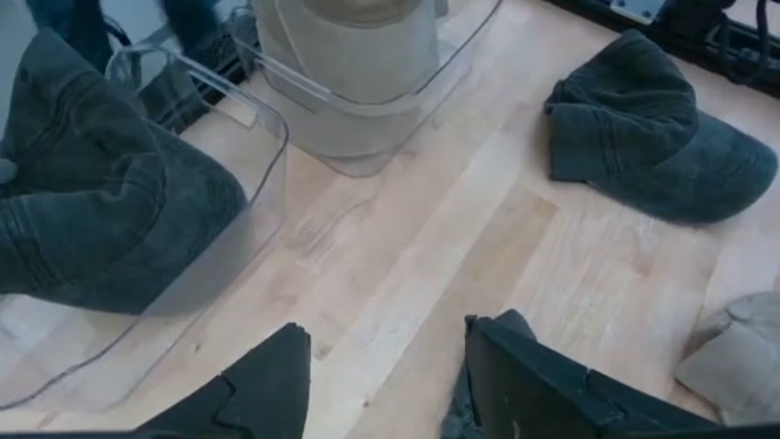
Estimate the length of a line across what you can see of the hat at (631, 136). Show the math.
Actual size: about 19.7 cm
Opposite edges: (567, 78), (721, 219)
Apparent size = sqrt((721 - 567)^2 + (219 - 78)^2) = 209 px
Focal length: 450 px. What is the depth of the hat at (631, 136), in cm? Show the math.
Depth = focal length * actual size / apparent size = 450 * 19.7 / 209 = 42.4 cm
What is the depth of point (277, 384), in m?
0.074
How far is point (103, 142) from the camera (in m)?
0.303
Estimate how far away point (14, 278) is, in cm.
24.2
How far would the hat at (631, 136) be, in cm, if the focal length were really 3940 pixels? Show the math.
Depth = focal length * actual size / apparent size = 3940 * 19.7 / 209 = 371.4 cm
